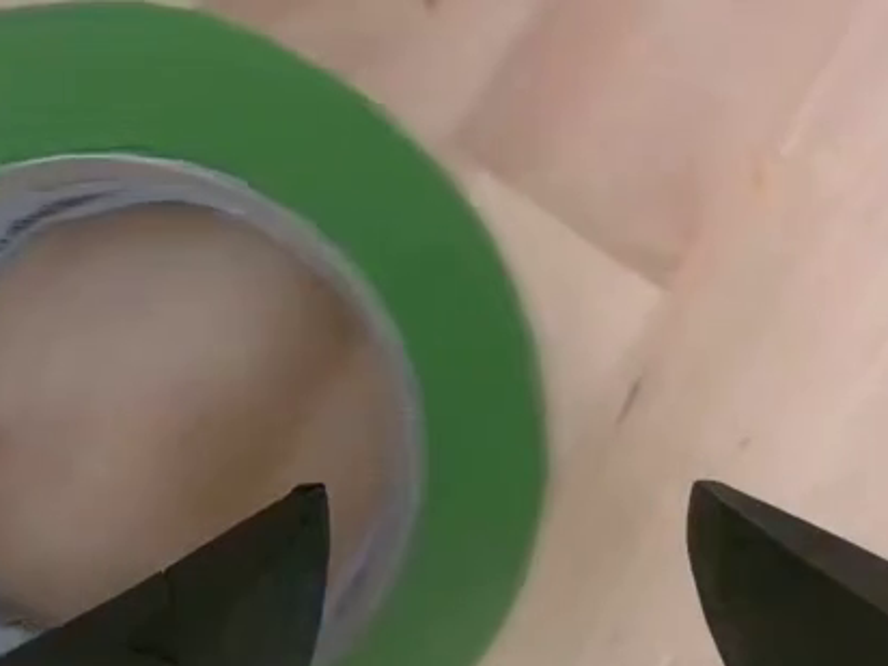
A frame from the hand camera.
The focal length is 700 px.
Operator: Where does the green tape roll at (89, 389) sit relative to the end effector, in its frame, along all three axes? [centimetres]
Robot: Left 7.0 cm, up 1.6 cm and forward 1.2 cm
